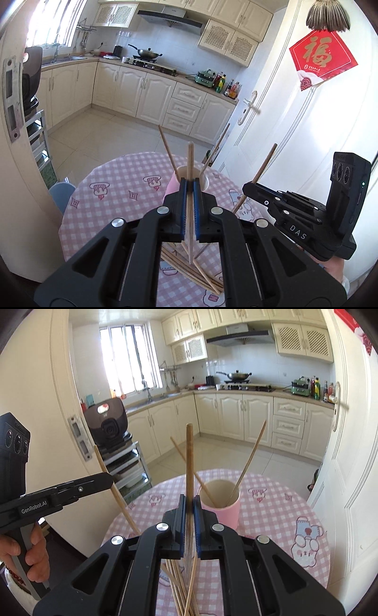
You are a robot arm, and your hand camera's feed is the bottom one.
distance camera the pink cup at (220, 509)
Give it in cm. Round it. 22
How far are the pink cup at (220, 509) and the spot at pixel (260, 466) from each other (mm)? 1461
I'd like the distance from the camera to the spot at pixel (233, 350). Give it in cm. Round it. 164
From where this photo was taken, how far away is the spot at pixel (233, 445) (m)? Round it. 1.94
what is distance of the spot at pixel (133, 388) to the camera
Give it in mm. 1934
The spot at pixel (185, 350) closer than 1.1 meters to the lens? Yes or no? No.
